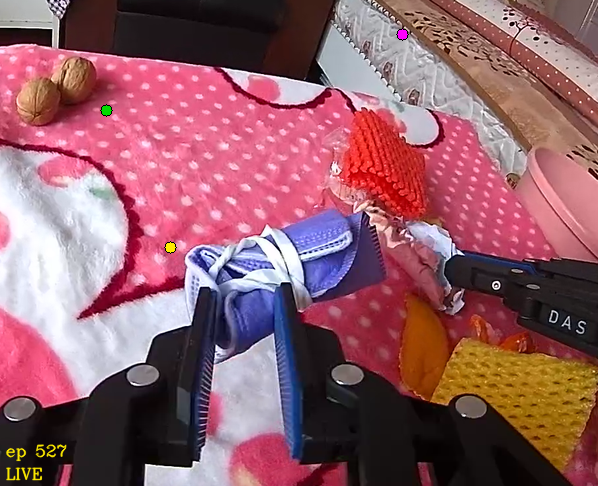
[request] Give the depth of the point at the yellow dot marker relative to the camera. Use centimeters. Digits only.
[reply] 21.0
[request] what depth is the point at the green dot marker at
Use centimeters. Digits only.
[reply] 26.3
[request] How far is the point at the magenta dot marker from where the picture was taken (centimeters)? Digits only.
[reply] 96.2
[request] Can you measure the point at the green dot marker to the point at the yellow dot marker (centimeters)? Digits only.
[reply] 13.4
